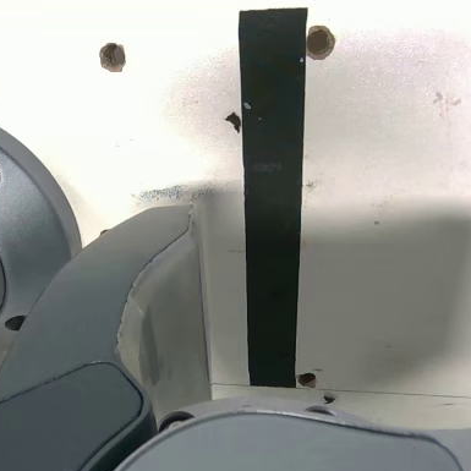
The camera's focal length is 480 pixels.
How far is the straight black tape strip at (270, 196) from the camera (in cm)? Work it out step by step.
Physical size ≈ 2.0 cm
Opposite edges: (243, 196), (300, 198)
Size in the image = sqrt((300 - 243)^2 + (198 - 196)^2) = 57 px
Depth = focal length * physical size / size in the image = 480 * 2.0 / 57 = 16.8 cm
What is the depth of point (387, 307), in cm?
18.4
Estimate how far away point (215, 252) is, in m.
0.183
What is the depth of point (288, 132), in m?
0.157
